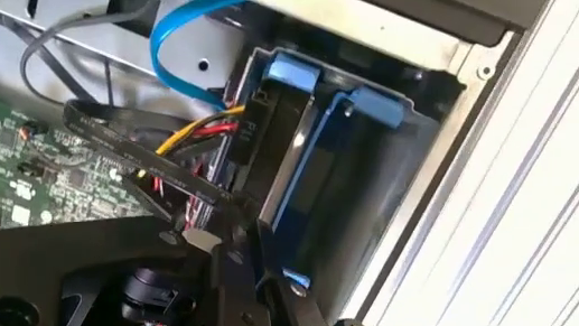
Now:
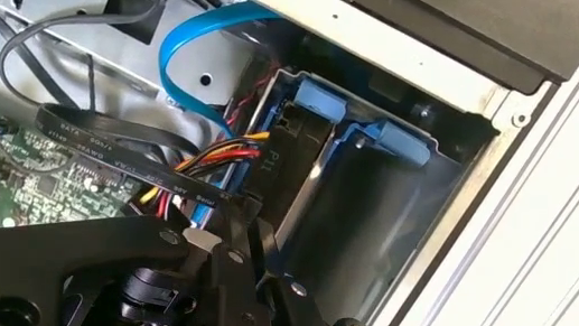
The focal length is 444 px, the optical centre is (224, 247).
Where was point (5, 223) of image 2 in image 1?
[42, 216]
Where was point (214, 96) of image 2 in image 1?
[212, 80]
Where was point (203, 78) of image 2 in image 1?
[201, 64]
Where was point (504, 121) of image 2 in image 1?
[469, 75]
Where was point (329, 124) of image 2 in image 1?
[307, 94]
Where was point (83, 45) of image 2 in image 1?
[92, 45]
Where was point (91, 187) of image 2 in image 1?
[116, 177]
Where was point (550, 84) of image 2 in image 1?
[512, 34]
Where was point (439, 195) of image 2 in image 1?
[420, 153]
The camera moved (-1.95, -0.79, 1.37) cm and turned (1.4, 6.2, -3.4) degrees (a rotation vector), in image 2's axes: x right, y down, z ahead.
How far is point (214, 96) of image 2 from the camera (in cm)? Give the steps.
In image 1: (212, 80)
Lens distortion: small
With the camera's turn undone = (212, 80) rotated by (-1.4, -6.2, 3.4) degrees = (174, 89)
Shift in x = 174 − 214 = -40 px
Pixels from centre = 174 − 224 = -50 px
Depth = (focal length × move right − pixels from centre × move ahead) ÷ shift = (444 × (-1.95) − (-50) × 1.37) ÷ (-40) = (-865.8 − (-68.5)) ÷ (-40) = -797.3 ÷ (-40) = 19.9 cm
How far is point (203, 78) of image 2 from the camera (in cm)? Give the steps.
In image 1: (201, 64)
Lens distortion: small
With the camera's turn undone = (201, 64) rotated by (-1.4, -6.2, 3.4) degrees = (164, 72)
Shift in x = 164 − 203 = -39 px
Pixels from centre = 164 − 224 = -60 px
Depth = (focal length × move right − pixels from centre × move ahead) ÷ shift = (444 × (-1.95) − (-60) × 1.37) ÷ (-39) = (-865.8 − (-82.2)) ÷ (-39) = -783.6 ÷ (-39) = 20.1 cm
